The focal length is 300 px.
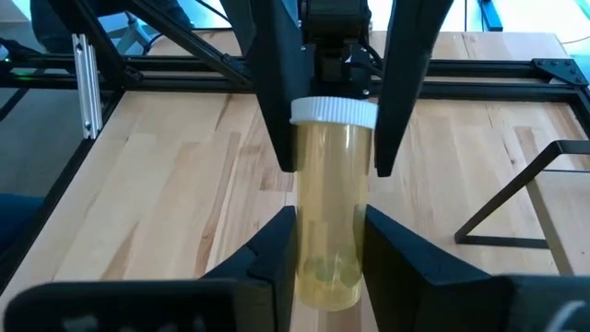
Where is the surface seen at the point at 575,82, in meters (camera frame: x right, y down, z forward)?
(0.410, -0.125, 0.442)

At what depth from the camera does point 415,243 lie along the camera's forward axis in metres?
0.076

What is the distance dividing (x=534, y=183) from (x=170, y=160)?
41.5 centimetres

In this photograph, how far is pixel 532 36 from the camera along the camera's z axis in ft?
1.761

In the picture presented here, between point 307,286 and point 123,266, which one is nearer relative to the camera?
point 307,286

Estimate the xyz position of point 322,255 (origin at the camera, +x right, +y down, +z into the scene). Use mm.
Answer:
(6, 27, 90)

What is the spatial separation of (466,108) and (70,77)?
66.5 centimetres

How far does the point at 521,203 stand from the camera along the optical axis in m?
0.363

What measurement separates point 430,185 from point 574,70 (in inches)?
12.48

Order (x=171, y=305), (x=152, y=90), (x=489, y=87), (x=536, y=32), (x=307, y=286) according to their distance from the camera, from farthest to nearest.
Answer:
(x=536, y=32)
(x=152, y=90)
(x=489, y=87)
(x=307, y=286)
(x=171, y=305)

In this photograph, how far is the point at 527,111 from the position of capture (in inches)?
17.49

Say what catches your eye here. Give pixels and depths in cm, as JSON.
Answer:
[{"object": "yellow bottle", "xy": [329, 221], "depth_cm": 9.0}]

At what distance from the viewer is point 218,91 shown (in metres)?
0.496

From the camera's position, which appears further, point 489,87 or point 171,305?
point 489,87

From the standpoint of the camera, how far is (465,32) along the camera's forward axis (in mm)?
553

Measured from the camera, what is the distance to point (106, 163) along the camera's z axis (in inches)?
16.84

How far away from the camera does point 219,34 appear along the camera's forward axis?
1.932 feet

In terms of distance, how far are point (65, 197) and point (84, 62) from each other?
0.656 feet
